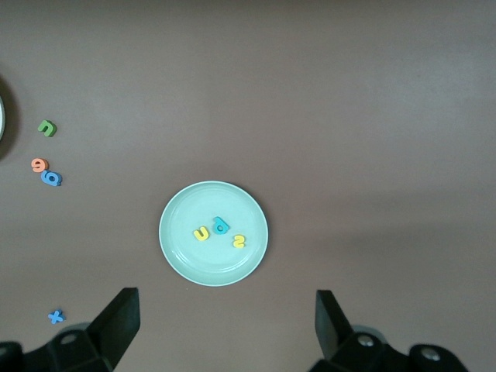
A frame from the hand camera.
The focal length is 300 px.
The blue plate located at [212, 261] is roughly 20 cm across.
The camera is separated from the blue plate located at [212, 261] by 57 cm.
